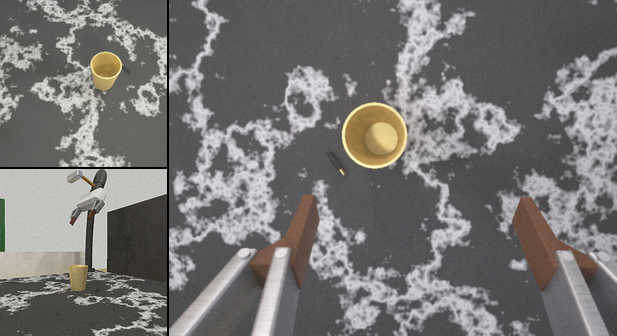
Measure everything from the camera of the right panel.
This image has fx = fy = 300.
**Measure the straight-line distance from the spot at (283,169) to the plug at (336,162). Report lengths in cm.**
8.0 cm.

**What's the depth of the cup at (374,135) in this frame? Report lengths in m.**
0.415 m.

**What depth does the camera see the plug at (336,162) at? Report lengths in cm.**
41.5 cm.

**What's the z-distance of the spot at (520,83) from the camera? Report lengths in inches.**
15.9 in.

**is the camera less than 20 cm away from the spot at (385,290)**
No.

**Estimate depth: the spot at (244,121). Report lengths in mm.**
428 mm.

